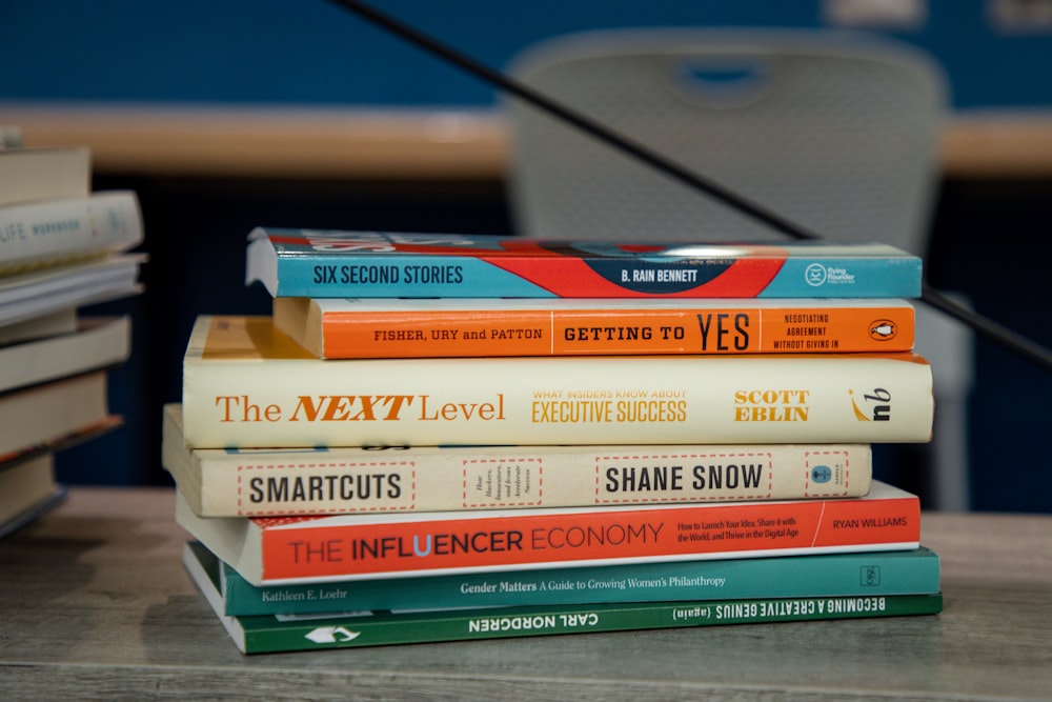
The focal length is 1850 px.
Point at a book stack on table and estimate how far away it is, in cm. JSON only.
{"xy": [552, 440], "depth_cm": 58.6}
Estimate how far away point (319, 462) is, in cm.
56.5
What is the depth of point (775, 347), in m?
0.603
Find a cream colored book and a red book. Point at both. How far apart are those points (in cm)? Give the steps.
Cream colored book: at (541, 395), depth ~ 58.5 cm
Red book: at (549, 534), depth ~ 58.0 cm
Gap across the image ~ 4.3 cm
Depth gap = 58.5 - 58.0 = 0.5 cm
Distance = sqrt(gap across the image**2 + depth gap**2) = sqrt(4.3**2 + 0.5**2) = 4.3 cm
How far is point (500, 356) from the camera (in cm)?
59.0
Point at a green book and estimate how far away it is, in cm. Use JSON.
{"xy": [525, 617], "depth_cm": 58.4}
